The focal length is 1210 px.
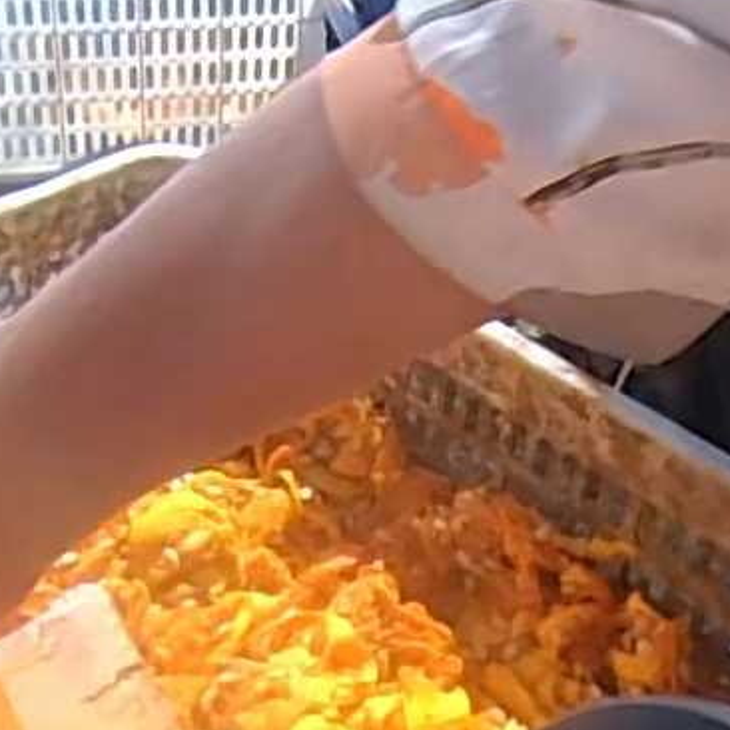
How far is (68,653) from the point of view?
0.462 m

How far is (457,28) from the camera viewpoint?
246 millimetres

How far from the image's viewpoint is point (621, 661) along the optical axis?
2.066ft

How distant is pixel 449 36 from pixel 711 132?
0.059 metres

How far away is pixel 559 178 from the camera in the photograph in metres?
0.236

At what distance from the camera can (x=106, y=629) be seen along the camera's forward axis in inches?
18.60

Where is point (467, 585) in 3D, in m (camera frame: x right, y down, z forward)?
(0.057, 0.120, 0.686)

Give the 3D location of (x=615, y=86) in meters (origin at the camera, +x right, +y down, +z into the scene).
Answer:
(0.048, -0.054, 0.228)

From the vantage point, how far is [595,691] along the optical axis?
63.2cm

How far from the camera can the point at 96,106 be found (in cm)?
119.2

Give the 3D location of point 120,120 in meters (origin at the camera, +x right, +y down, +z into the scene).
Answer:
(-0.249, -0.251, 1.214)

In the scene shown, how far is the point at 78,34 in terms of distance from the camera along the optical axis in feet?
3.697

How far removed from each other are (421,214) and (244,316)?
47mm

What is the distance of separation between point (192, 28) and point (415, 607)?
0.715 metres

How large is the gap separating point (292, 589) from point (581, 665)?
156mm

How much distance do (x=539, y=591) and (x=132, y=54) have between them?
734 mm

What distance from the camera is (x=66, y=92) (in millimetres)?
1170
